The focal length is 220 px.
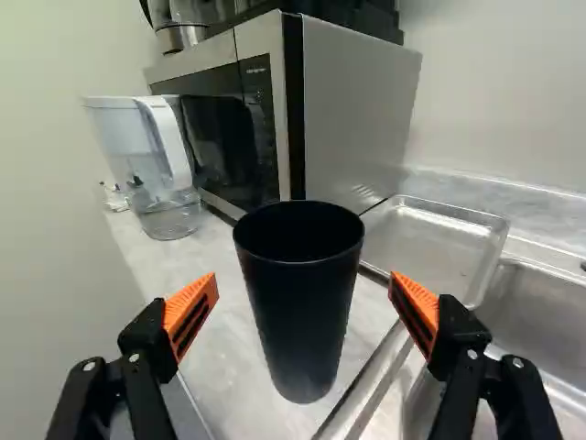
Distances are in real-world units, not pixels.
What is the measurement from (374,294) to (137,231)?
522 mm

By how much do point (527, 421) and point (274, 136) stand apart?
30.1cm

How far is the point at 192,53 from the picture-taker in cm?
33.7

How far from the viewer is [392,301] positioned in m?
0.173

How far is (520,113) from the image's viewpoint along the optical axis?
0.402 meters

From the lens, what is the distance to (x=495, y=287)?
370 mm

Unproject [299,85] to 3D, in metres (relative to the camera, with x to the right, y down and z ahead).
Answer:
(-0.002, -0.162, 0.246)

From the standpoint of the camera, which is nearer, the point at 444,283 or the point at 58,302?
the point at 444,283

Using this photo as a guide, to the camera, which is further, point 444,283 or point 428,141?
point 428,141

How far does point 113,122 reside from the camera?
0.325 m

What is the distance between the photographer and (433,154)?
1.741 ft

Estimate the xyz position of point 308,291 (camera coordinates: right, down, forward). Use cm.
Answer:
(0.4, 3.5, 12.2)

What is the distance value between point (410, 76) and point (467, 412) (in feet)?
1.702

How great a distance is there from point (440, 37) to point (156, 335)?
67.0cm

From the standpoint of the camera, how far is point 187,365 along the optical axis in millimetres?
237

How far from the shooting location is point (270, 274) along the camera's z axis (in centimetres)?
11.8

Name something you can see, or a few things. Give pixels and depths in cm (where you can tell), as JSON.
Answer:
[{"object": "water pitcher", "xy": [166, 175]}, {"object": "black cup", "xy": [304, 307], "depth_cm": 12.9}, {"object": "microwave", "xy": [352, 102], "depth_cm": 32.0}, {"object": "shallow metal tray", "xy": [439, 240], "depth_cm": 43.0}]

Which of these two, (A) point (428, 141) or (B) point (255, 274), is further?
(A) point (428, 141)
